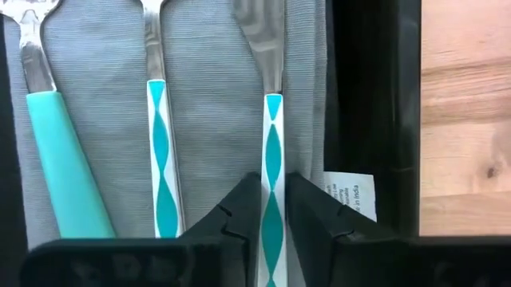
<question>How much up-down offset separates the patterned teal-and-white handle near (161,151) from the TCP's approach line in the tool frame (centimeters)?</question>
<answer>A correction of 1.5cm up.</answer>
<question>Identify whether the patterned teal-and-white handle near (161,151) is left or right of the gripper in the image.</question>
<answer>Left for the patterned teal-and-white handle near (161,151).</answer>
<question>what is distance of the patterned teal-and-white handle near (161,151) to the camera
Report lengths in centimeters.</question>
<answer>Its depth is about 10.8cm.</answer>
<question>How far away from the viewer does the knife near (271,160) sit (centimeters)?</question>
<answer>10.4cm or so.</answer>
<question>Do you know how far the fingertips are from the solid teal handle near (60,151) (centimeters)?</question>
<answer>9.3cm, roughly.</answer>
